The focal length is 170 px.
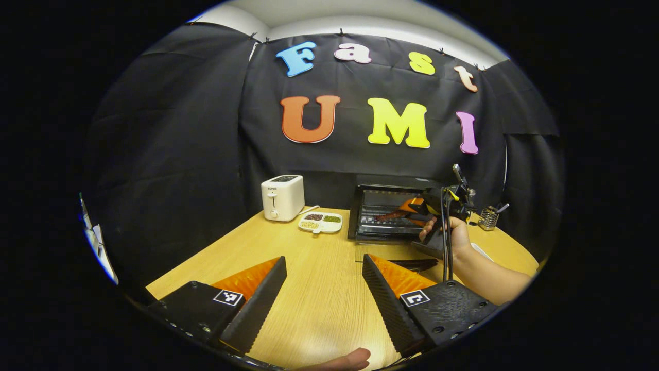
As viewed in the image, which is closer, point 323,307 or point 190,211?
point 323,307

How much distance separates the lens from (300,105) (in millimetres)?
701

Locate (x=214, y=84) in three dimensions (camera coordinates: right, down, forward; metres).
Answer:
(-0.486, -0.506, 0.435)

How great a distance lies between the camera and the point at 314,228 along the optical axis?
1.677 ft

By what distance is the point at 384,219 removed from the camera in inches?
19.63

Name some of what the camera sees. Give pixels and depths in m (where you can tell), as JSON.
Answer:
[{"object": "white divided dish", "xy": [320, 222], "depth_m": 0.554}, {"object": "spoon", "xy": [504, 207]}, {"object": "white toaster", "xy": [282, 198], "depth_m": 0.527}, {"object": "black electric oven", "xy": [389, 213]}]

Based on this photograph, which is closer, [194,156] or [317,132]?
[194,156]

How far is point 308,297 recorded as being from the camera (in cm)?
24.1

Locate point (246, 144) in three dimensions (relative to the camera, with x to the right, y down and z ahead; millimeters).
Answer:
(-411, -253, 732)

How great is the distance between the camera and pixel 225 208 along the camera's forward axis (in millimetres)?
651

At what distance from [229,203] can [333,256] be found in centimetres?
56.4

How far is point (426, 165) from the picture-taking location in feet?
2.32

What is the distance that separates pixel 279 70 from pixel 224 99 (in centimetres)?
36.5

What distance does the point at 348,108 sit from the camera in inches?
27.74

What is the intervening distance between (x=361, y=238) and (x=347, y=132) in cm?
53.9

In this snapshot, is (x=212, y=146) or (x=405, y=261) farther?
(x=212, y=146)

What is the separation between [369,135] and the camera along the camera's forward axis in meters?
0.72

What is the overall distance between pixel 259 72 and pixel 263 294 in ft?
3.26
